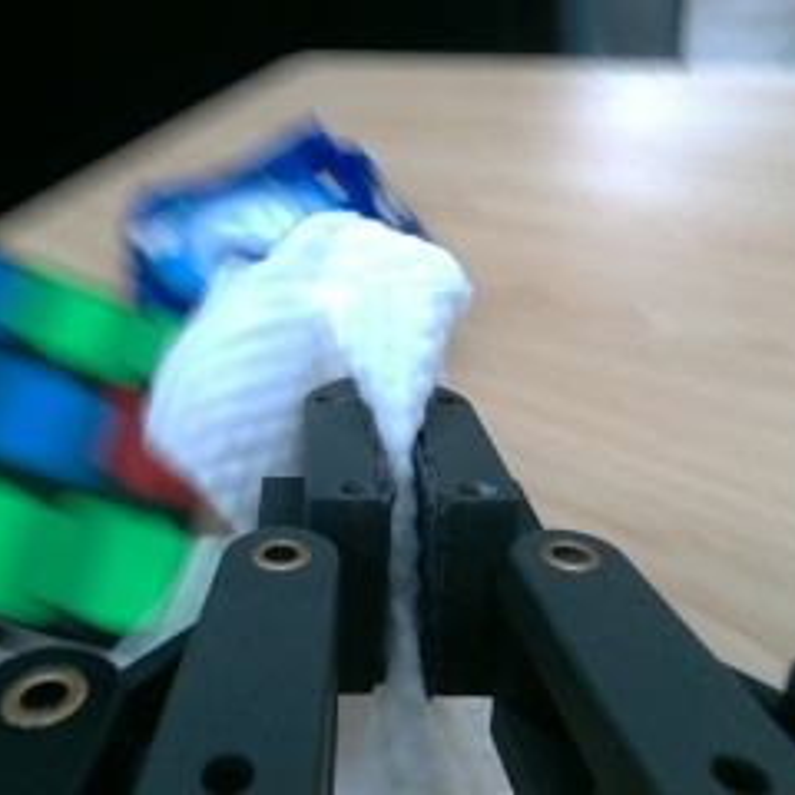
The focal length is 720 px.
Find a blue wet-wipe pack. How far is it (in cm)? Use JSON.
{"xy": [203, 223], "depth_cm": 34.5}
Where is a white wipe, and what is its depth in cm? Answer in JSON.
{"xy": [346, 306], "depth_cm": 10.5}
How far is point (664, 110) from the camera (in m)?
0.403
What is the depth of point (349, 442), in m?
0.087
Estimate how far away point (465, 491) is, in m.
0.077
